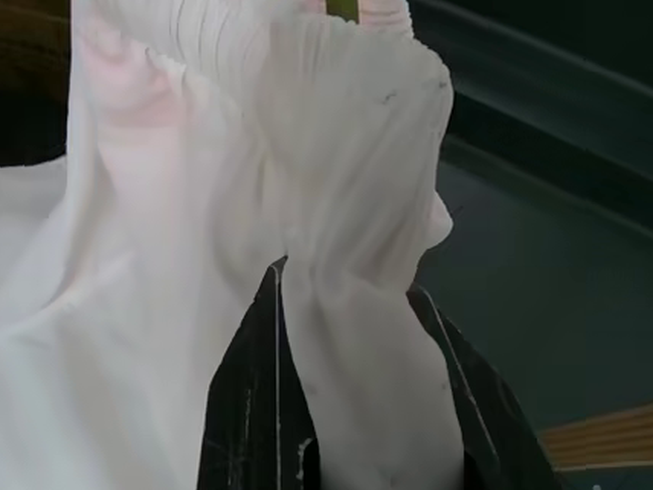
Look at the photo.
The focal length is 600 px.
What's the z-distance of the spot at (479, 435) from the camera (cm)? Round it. 6
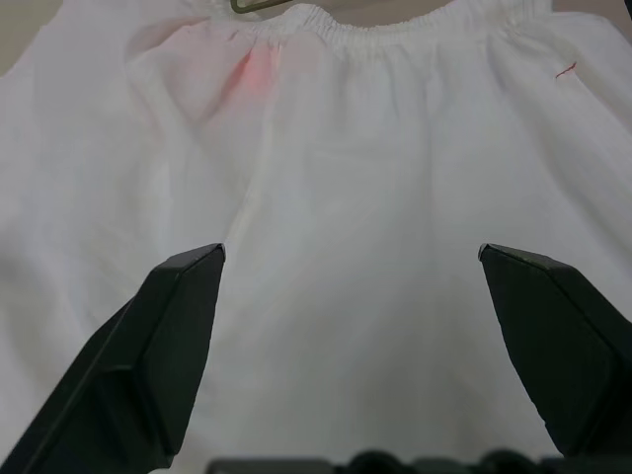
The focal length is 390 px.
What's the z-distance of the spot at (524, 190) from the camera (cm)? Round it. 16
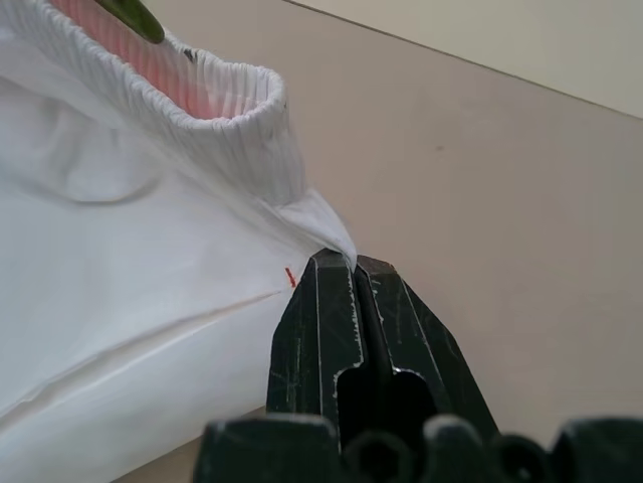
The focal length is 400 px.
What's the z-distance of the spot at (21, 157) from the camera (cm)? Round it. 17
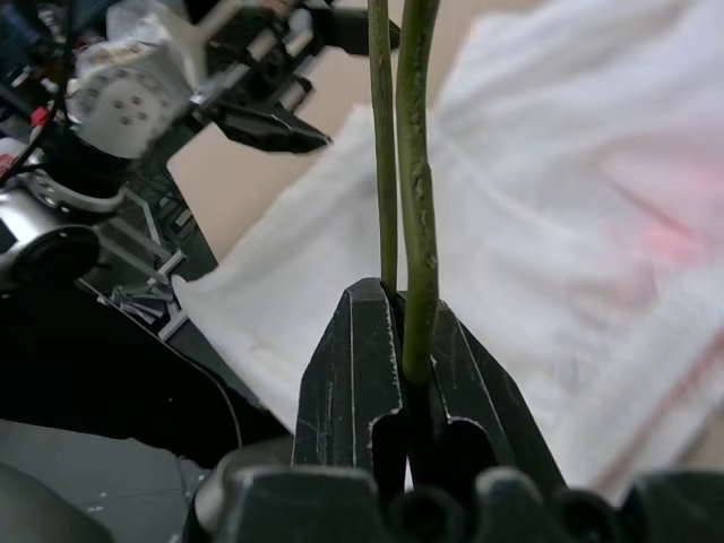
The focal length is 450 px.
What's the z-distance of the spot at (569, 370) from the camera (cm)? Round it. 21
